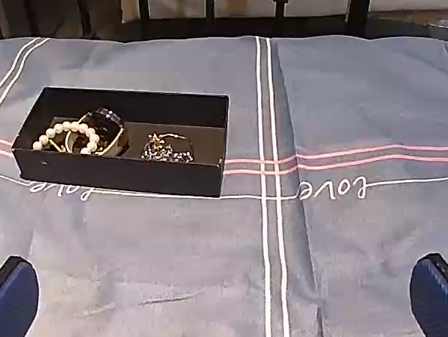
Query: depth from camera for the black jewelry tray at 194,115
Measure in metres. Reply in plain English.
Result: The black jewelry tray at 194,115 has a depth from the camera of 0.478 meters.
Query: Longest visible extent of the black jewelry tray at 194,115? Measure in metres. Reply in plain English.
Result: Tip to tip, the black jewelry tray at 194,115 measures about 0.209 meters.
